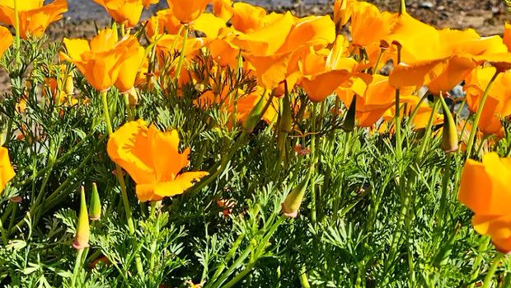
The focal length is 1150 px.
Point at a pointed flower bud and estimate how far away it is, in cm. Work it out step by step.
Pixel: (82, 224)
Edge pixels: (81, 251), (83, 184)
Size in the image = sqrt((83 - 81)^2 + (251 - 184)^2) = 67 px
Physical size: about 3.4 cm
Distance = focal length * physical size / size in the image = 1150 * 3.4 / 67 = 58.4 cm
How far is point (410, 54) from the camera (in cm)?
65.3
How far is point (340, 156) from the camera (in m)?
0.779
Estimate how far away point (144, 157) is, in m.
0.644
